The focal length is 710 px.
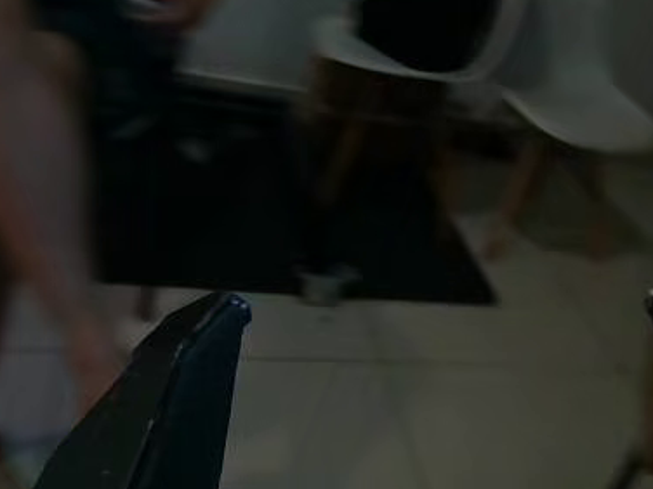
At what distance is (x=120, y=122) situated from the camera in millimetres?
1049

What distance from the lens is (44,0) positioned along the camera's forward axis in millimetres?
987

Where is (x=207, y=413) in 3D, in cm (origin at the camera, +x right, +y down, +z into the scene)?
(-1.4, 2.0, 8.8)

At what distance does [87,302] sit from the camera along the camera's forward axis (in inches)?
32.17

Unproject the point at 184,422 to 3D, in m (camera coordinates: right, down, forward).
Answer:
(-0.015, 0.019, 0.080)

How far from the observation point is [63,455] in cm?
8.0

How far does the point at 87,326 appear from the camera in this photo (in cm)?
80.9

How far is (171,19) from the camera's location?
110.7cm

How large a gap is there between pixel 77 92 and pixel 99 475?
0.93 metres

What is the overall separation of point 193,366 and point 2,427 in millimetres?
1085

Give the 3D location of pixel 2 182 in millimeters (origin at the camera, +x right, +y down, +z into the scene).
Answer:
(-345, -67, 798)

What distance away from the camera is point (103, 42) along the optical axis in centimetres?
99.3

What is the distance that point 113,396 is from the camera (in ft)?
0.28

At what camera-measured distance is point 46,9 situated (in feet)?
3.20
